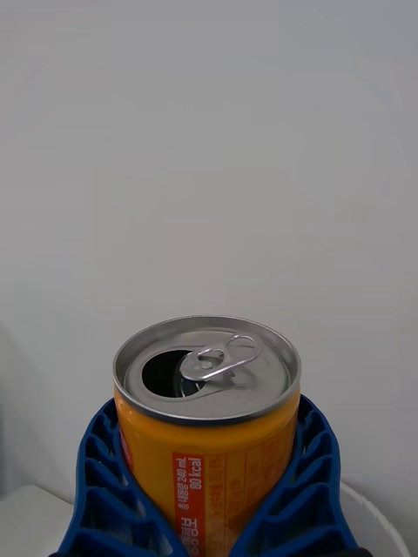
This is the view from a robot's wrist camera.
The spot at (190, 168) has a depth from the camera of 30.2 centimeters.
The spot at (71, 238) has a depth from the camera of 40.9 centimeters.
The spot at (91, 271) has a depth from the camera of 41.2 centimeters.
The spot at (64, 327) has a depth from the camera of 47.7 centimeters.
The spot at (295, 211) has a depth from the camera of 26.9 centimeters.
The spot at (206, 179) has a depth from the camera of 29.8 centimeters.
